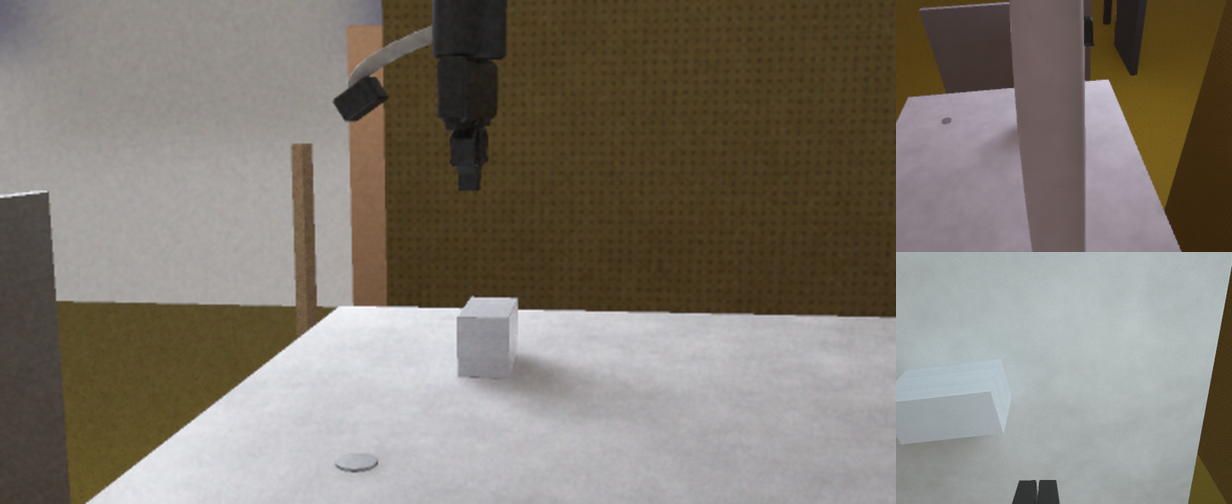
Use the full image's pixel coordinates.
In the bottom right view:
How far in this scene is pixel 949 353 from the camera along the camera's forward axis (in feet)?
0.72

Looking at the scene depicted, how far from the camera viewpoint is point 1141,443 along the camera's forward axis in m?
0.28

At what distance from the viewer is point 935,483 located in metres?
0.30

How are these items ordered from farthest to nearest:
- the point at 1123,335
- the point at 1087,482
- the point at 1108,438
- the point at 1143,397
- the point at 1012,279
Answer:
the point at 1087,482
the point at 1108,438
the point at 1143,397
the point at 1123,335
the point at 1012,279

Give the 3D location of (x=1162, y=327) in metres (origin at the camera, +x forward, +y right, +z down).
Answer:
(0.214, 0.077, -0.039)

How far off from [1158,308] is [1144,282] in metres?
0.02

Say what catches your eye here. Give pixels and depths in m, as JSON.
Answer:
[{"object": "block", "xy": [947, 402], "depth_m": 0.187}]

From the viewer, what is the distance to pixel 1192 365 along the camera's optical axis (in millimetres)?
233

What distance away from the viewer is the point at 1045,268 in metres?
0.19

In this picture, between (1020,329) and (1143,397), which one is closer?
(1020,329)

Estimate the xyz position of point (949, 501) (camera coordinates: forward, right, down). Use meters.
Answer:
(0.317, -0.133, 0.143)

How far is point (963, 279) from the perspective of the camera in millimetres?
190

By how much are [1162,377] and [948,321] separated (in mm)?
180

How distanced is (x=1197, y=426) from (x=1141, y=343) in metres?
0.11

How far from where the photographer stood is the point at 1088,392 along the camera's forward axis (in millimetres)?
243

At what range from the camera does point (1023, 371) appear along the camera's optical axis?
230 millimetres

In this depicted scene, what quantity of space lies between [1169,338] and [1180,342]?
11mm
